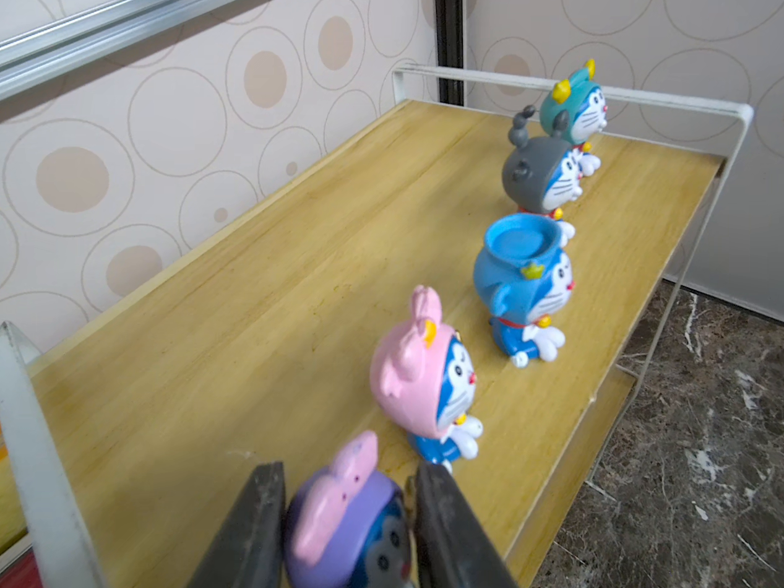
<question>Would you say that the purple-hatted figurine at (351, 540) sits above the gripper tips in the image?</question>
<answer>no</answer>
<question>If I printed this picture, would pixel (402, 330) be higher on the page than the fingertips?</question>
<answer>yes</answer>
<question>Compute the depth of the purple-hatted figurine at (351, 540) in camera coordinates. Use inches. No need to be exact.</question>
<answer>around 3 inches</answer>
